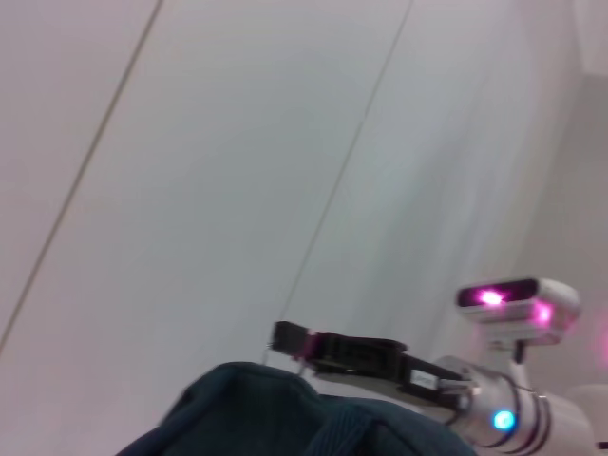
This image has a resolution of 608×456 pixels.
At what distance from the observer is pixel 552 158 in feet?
5.766

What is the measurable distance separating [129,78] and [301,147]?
274 millimetres

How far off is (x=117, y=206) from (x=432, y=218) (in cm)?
74.7

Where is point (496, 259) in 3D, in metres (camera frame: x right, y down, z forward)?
(0.537, 0.079, 1.579)

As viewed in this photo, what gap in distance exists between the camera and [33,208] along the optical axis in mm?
464

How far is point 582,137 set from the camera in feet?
6.054

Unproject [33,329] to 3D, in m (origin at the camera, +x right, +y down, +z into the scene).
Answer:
(-0.224, 0.083, 0.495)

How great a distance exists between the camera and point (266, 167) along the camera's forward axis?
68.1 centimetres

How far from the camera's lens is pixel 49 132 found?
456mm

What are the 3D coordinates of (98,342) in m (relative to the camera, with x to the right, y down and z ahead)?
(-0.190, 0.106, 0.554)

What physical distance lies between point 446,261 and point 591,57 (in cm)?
102.2

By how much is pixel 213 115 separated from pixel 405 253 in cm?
58.9

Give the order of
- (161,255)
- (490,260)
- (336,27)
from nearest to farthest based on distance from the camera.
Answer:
(161,255)
(336,27)
(490,260)

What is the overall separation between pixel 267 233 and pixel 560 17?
3.637 ft

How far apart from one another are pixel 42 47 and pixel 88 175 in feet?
0.359

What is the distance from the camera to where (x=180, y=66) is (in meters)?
0.537

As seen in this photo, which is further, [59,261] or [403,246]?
[403,246]

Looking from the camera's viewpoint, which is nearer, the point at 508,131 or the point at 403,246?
the point at 403,246

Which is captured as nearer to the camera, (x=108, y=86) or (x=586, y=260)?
(x=108, y=86)

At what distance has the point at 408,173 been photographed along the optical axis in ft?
3.256

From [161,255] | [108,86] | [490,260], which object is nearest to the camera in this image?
[108,86]

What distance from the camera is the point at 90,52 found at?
0.463 m

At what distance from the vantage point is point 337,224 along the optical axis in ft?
2.798
